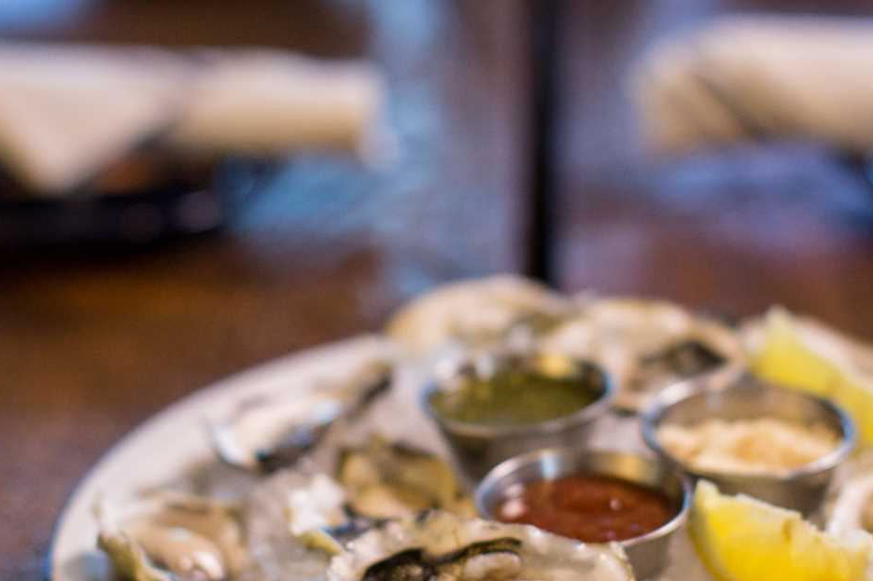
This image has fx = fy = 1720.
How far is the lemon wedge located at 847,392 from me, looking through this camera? Roughly 56.3 cm from the viewpoint.
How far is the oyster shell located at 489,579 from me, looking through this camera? Roughly 46.6 cm from the viewpoint.
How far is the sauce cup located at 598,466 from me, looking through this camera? Roughly 53.7 cm from the viewpoint.
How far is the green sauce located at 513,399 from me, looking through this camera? Roughly 58.4 cm from the viewpoint.
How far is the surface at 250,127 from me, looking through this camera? Roughly 80.4 cm from the viewpoint.
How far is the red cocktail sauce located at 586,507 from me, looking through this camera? Roughly 51.9 cm from the viewpoint.
